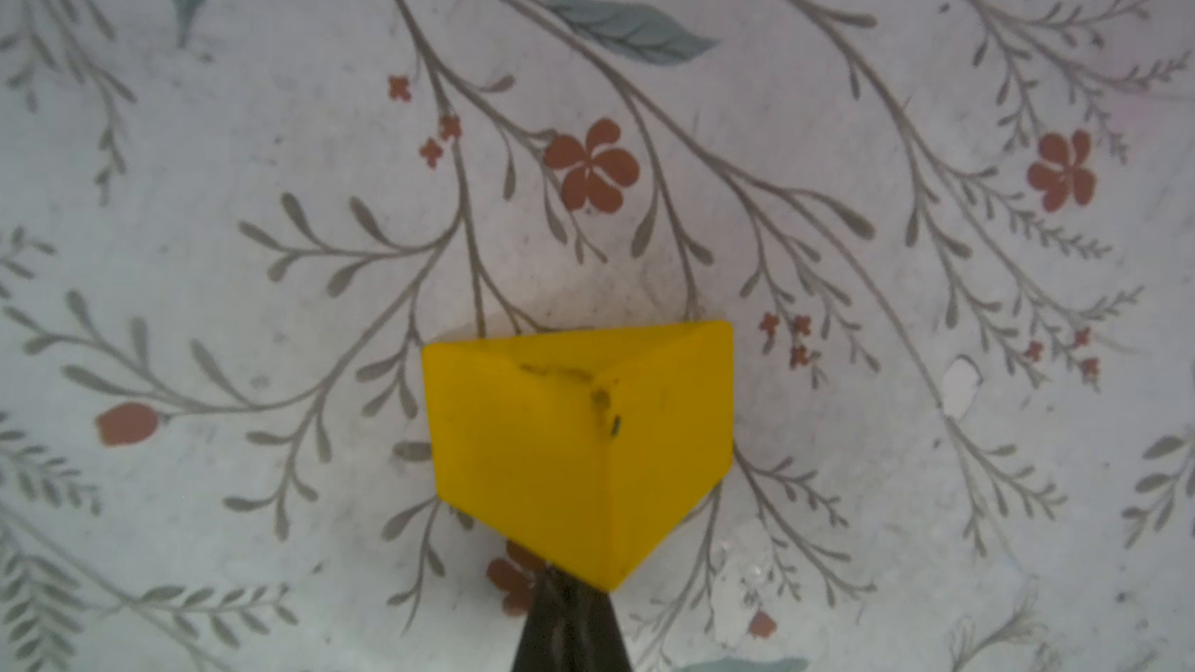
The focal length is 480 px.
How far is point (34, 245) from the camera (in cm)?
8.1
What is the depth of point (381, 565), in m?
0.095
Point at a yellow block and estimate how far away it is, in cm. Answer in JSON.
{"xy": [578, 424], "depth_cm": 6.4}
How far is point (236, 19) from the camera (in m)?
0.078
